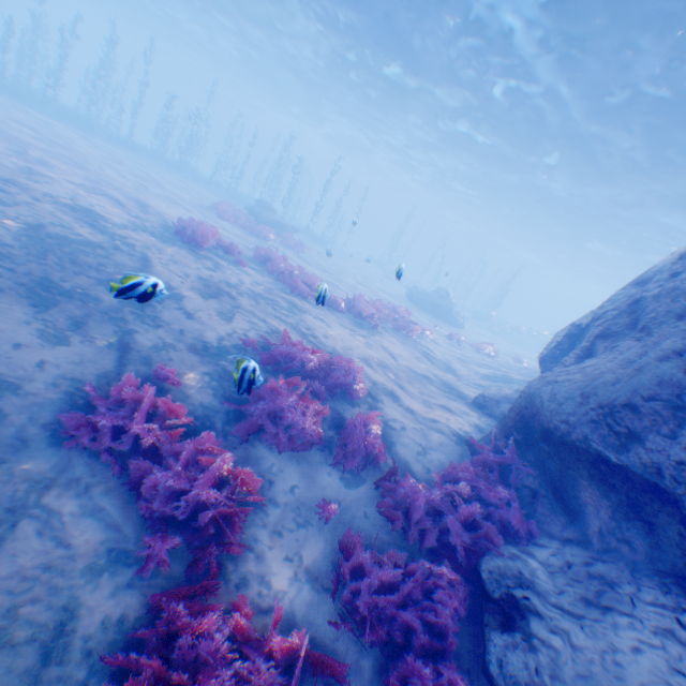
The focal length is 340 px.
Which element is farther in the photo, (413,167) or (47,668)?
(413,167)

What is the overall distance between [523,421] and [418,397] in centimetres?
282

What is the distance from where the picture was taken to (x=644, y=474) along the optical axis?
482cm

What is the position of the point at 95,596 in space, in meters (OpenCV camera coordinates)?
(-2.50, 2.57, 3.47)

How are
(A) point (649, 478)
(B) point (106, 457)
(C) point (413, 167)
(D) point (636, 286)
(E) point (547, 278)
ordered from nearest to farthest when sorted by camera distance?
(B) point (106, 457), (A) point (649, 478), (D) point (636, 286), (C) point (413, 167), (E) point (547, 278)

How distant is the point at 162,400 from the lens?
5.24 meters

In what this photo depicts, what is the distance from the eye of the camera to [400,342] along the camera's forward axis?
1345 cm

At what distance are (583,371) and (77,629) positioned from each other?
25.5 feet

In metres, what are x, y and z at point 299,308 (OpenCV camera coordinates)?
(-1.39, -1.12, 11.02)

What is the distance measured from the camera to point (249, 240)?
17.6m

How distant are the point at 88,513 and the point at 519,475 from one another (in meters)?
6.35

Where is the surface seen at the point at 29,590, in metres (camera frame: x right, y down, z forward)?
(-3.00, 2.37, 3.29)

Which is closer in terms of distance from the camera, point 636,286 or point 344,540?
point 344,540

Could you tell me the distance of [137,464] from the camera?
446 centimetres

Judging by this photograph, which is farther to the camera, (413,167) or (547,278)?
(547,278)

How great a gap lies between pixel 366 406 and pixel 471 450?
2.29m

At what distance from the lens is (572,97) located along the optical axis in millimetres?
15984

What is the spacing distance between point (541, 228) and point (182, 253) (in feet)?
136

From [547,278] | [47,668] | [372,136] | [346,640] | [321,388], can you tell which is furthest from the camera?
[547,278]

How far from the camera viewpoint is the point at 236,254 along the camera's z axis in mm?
13164

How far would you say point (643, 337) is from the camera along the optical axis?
19.7 ft

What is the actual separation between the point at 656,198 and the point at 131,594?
29491 mm

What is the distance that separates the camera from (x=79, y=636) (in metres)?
3.20
